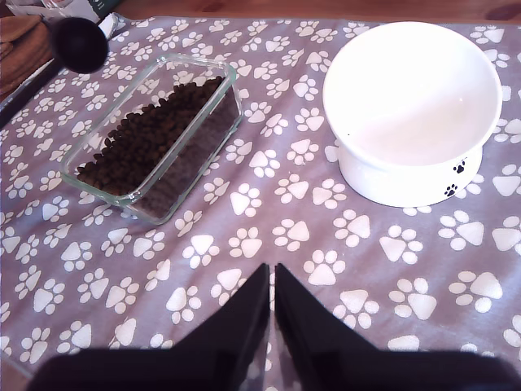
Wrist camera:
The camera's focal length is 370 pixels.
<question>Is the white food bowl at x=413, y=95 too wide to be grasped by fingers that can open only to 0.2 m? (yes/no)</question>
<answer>No</answer>
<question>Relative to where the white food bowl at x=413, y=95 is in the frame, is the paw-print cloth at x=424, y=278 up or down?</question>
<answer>Down</answer>
